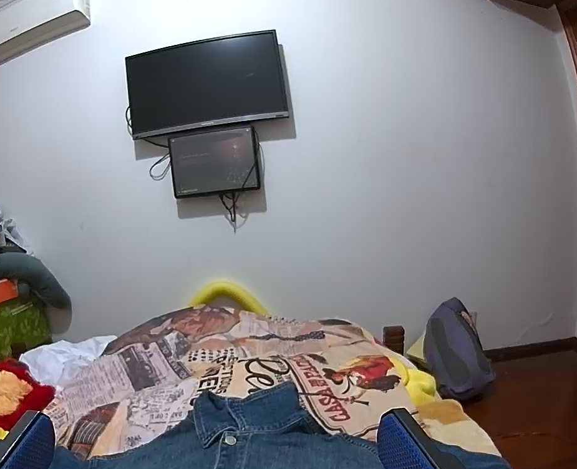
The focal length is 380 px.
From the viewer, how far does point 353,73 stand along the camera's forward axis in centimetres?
175.1

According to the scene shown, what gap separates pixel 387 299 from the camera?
1.85 m

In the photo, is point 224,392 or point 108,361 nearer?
point 224,392

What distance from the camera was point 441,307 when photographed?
176.5 centimetres

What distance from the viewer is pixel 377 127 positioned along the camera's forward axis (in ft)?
5.83

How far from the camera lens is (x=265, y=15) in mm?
1719

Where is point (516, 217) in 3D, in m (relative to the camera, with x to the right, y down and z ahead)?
(1.240, -0.142, 1.818)

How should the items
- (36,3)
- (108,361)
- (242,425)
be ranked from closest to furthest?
(242,425), (108,361), (36,3)

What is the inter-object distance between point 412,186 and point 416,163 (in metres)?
0.12

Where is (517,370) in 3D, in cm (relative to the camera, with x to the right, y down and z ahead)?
(129.5, 65.7, 174.2)

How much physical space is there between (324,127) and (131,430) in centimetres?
153.4

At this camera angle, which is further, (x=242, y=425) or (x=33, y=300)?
(x=33, y=300)

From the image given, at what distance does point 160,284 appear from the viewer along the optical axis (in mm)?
1846

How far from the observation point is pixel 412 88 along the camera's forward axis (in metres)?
1.76

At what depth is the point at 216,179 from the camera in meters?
1.72

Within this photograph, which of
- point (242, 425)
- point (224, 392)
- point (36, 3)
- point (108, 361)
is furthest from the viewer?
point (36, 3)

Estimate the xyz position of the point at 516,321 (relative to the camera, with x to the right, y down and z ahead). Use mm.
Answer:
(1327, 420, 1874)

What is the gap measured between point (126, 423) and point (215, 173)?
126.9cm

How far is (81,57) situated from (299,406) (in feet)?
6.71

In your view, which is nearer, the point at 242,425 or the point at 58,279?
the point at 242,425

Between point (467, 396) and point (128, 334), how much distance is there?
1.44 meters

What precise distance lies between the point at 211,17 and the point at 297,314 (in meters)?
1.57

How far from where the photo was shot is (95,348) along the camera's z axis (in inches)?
44.78
